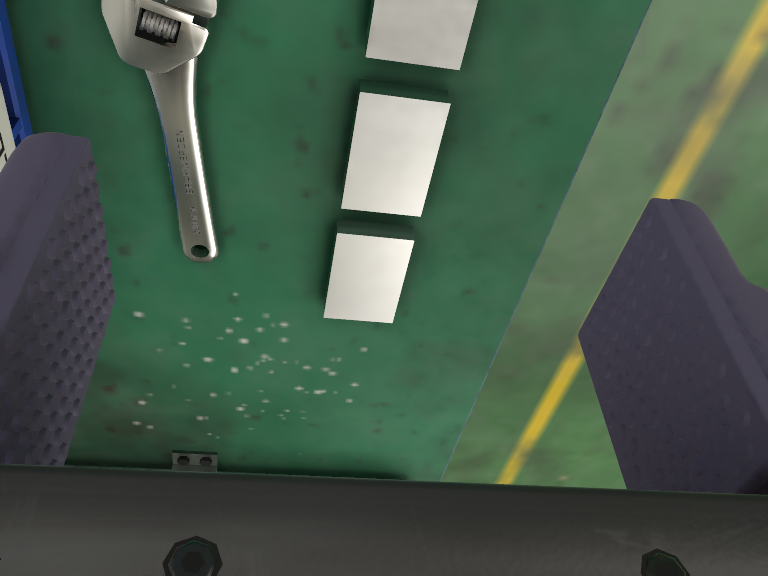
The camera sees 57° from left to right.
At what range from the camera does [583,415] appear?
2.14m

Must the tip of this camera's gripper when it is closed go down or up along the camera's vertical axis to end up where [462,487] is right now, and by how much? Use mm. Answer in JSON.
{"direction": "down", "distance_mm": 27}

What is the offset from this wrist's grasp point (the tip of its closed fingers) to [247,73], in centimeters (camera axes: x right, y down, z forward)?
(-7.1, -10.9, 24.8)

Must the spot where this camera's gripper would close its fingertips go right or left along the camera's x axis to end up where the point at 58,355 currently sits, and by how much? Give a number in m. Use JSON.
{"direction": "left", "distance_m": 0.046}

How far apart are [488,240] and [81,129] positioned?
0.855 feet

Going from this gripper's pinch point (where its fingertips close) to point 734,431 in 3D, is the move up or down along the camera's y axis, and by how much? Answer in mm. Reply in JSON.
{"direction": "down", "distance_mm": 27}

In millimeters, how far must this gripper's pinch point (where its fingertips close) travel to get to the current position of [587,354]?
50

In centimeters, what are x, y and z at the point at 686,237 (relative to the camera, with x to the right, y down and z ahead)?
(5.1, -0.8, 11.7)

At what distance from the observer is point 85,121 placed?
0.40 metres

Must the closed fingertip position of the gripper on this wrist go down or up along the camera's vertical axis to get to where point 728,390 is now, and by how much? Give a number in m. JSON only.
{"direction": "down", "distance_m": 0.022}

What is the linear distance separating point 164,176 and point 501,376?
5.438 ft

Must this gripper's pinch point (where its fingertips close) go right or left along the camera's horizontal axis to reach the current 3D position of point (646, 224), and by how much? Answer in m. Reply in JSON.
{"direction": "right", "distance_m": 0.049}

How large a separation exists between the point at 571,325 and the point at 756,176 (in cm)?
56.4

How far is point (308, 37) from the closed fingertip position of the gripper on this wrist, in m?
0.27

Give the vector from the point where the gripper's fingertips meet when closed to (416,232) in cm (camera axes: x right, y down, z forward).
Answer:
(2.4, -3.0, 33.5)

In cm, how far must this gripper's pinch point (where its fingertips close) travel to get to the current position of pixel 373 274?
34.1

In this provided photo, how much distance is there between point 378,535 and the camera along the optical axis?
0.06m

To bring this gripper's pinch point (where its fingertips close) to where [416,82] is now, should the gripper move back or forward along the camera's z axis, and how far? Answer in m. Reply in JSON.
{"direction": "forward", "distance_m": 0.257}

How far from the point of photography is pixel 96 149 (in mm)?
409

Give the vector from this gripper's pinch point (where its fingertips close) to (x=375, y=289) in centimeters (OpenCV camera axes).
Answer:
(-0.3, 0.8, 35.1)
